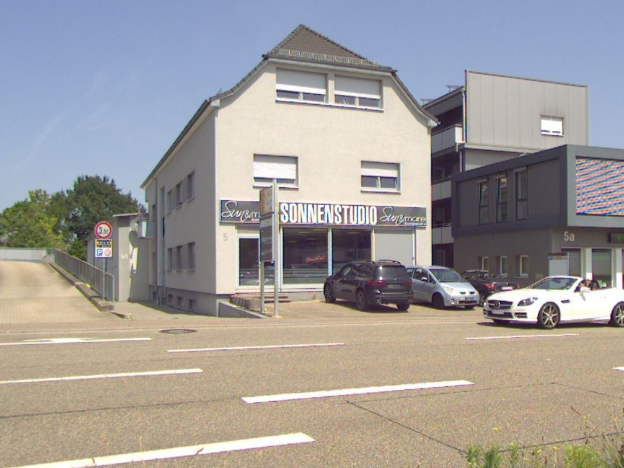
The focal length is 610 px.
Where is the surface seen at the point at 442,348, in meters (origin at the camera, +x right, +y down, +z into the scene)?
(2.15, 1.82, 10.01)

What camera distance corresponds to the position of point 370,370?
785 centimetres

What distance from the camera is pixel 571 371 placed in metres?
8.26

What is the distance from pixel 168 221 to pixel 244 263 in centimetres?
810

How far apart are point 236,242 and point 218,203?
164 centimetres

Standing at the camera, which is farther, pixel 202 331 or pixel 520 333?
pixel 520 333

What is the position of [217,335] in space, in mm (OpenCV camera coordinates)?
(-1731, 1802, 11121)

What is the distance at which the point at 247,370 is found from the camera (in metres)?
7.91

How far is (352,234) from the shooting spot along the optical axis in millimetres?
30565

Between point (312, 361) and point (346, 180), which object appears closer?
point (312, 361)

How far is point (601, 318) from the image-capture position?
16476 millimetres

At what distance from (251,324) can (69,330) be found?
371 cm

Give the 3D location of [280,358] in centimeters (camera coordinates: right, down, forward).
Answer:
(-46, 173, 874)

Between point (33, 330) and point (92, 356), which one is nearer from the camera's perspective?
point (92, 356)

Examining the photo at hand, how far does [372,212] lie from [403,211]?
1559 millimetres

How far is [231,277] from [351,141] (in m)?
7.68

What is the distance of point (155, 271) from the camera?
4046 centimetres

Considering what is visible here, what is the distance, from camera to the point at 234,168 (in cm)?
2448

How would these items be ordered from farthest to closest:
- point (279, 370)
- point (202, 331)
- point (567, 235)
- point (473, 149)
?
1. point (473, 149)
2. point (567, 235)
3. point (202, 331)
4. point (279, 370)

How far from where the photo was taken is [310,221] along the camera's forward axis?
25.7 metres

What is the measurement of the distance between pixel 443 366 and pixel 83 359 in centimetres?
498

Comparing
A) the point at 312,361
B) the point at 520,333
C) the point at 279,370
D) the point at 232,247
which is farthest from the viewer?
the point at 232,247

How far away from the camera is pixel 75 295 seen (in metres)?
22.3
